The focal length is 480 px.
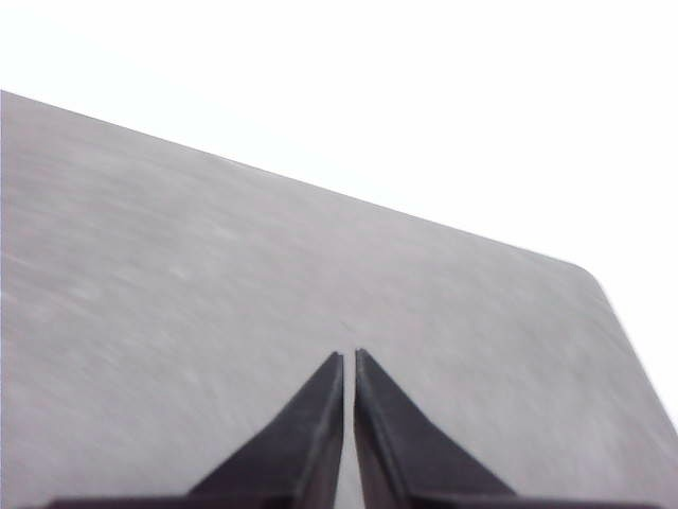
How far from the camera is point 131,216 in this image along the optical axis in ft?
1.818

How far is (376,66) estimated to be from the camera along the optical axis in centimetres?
63.2

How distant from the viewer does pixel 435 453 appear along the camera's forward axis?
0.253 feet

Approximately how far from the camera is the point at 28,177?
1.829 ft

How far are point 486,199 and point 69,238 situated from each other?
546mm

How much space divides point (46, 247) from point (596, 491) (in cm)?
56.6

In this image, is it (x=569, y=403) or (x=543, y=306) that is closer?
(x=569, y=403)

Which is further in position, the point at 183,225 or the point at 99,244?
the point at 183,225

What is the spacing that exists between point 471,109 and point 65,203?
20.25 inches

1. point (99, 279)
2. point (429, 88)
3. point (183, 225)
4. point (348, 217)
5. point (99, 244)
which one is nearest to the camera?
point (99, 279)

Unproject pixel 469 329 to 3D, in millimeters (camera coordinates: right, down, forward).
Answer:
(142, 89, 560)

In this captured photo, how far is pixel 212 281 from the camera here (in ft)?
1.658

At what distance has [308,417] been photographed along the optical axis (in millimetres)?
89

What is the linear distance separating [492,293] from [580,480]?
0.253 metres

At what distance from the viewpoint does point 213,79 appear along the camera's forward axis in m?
0.666

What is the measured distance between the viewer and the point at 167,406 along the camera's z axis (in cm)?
37.8

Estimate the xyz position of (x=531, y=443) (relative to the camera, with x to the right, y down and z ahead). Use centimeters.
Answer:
(17.0, 17.7, 44.9)

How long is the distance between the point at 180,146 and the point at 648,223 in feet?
2.294

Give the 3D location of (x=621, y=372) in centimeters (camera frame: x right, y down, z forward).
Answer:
(32.5, 14.2, 57.3)

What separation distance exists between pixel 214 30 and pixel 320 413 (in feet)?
2.135

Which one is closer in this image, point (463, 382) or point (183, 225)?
point (463, 382)

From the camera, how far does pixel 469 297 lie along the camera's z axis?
61.3 cm

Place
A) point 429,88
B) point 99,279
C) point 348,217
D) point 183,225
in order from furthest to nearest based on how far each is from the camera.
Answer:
point 348,217, point 429,88, point 183,225, point 99,279
